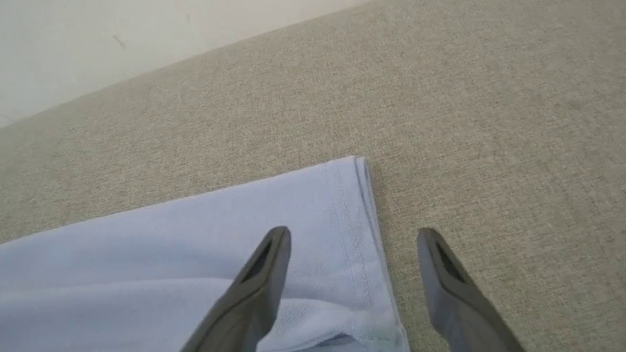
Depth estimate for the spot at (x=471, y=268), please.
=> Approx. 15.2 cm
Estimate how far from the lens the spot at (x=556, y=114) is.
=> Approx. 19.2 cm
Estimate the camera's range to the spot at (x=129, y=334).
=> Approx. 18.0 cm
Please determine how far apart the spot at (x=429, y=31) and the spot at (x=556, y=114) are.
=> Approx. 13.6 cm
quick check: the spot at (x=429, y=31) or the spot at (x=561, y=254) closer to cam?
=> The spot at (x=561, y=254)
